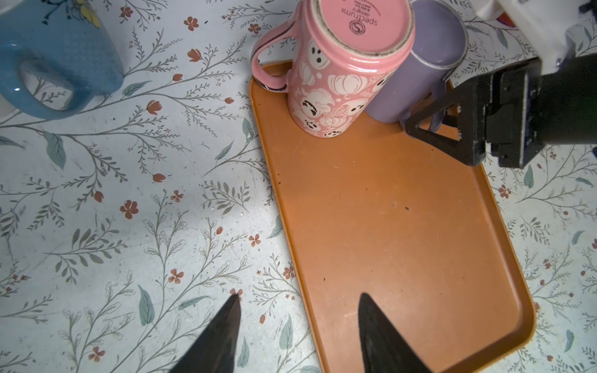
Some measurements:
To push the blue mug located at [58, 58] off the nearer of the photo's left and right edges, which side of it do I poke, right or left?
Answer: right
Is the purple mug located at [433, 42] in the direction the gripper goes when it moves left in the camera image?
Answer: no
Sweeping the blue mug located at [58, 58] farther from the pink ghost-print mug located at [349, 71]: fingers go on which side of the blue mug located at [58, 58], left or right, in the camera view?
Answer: right
